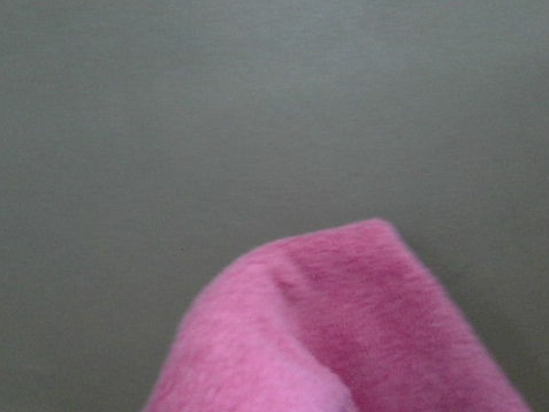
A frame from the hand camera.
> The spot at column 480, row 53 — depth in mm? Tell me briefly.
Estimated at 198 millimetres.
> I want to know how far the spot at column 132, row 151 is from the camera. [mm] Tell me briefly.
190 millimetres from the camera.
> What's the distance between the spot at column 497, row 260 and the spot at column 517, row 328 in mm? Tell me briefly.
Estimated: 25 millimetres.
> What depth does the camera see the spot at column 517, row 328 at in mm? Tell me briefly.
Somewhere near 190 millimetres.
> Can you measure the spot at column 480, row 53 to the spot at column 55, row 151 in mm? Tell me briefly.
Approximately 158 millimetres.
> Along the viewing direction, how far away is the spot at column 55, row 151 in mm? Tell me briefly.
Looks like 189 millimetres.
